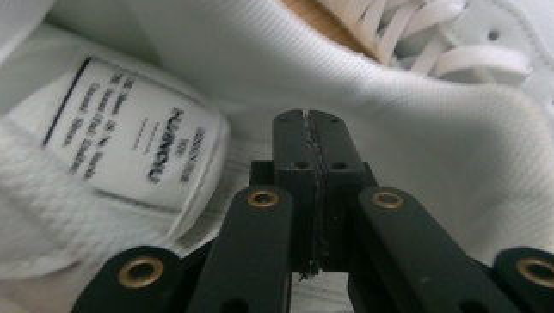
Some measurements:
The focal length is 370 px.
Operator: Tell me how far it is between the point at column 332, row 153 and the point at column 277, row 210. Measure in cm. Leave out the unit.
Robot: 2.5
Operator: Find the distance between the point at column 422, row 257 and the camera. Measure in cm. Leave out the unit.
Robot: 6.0
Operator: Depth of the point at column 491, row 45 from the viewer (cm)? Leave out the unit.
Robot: 13.2
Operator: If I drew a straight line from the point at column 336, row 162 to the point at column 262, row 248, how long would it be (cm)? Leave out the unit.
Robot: 3.3
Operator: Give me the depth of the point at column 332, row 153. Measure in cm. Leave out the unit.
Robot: 9.2
